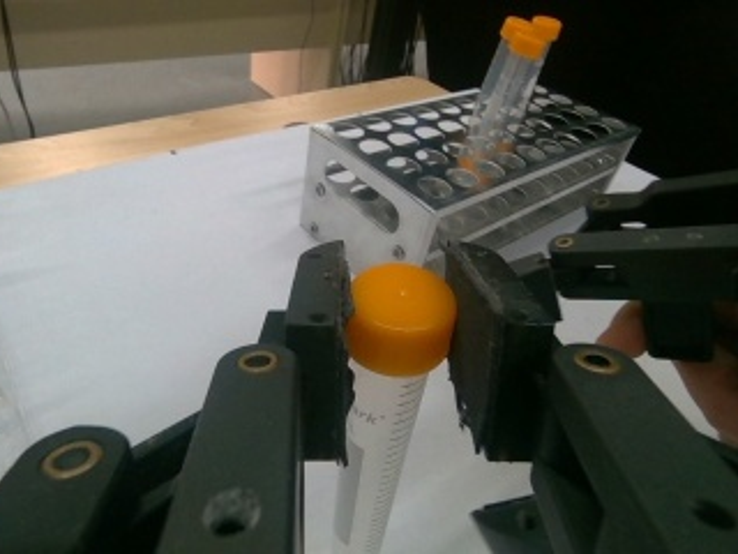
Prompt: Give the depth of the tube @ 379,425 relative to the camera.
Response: 0.11 meters

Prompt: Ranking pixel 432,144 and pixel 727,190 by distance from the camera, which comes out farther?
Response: pixel 432,144

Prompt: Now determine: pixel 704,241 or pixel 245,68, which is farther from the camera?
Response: pixel 245,68

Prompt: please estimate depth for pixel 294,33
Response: 1.62 meters

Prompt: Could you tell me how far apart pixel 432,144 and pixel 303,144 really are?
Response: 0.16 meters

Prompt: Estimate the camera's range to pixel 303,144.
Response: 0.43 meters

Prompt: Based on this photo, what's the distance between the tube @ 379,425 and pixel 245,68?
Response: 2.58 meters

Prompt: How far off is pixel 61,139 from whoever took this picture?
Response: 0.41 meters

